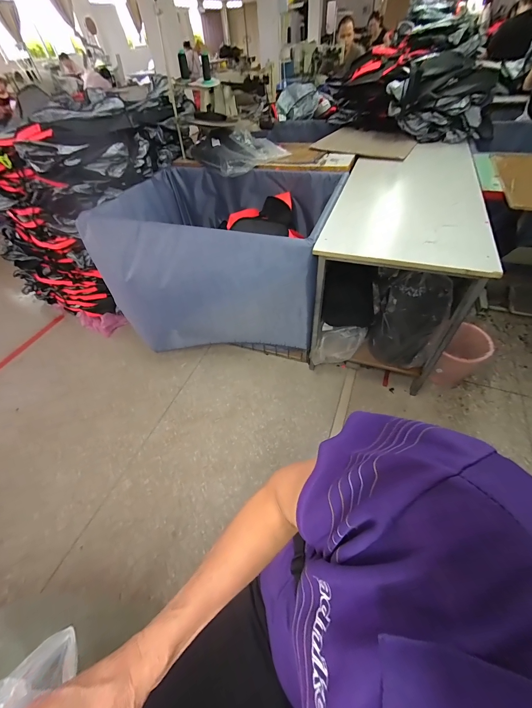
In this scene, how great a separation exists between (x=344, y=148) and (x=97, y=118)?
54.49 inches

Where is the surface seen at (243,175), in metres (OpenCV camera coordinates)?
(-0.132, -1.038, 1.596)

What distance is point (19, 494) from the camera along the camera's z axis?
1.24 meters

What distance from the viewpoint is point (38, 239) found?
1.61 m

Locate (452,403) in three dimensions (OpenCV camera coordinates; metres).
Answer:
(0.944, 0.251, 1.397)

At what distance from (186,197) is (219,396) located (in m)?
1.40

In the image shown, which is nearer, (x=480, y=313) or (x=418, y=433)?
(x=418, y=433)

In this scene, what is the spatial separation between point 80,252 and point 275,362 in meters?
1.28

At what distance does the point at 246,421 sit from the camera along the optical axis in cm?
144.0

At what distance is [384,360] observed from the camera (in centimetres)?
133.5

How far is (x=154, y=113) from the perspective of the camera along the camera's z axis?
154.7cm

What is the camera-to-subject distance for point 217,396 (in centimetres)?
151.0

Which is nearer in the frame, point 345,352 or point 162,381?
point 345,352

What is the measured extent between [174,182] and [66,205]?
684 mm

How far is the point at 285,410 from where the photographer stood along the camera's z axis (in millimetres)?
1437

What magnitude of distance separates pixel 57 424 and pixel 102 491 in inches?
20.36

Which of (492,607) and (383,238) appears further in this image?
(383,238)

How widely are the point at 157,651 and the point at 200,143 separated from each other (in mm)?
2144

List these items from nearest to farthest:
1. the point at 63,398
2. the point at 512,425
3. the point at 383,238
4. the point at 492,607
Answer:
the point at 492,607 < the point at 383,238 < the point at 512,425 < the point at 63,398

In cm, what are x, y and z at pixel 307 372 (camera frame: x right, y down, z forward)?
(23.3, 10.5, 153.6)

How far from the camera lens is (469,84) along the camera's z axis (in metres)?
1.45

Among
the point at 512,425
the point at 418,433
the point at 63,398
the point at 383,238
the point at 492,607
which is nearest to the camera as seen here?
the point at 492,607

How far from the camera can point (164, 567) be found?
1016 mm
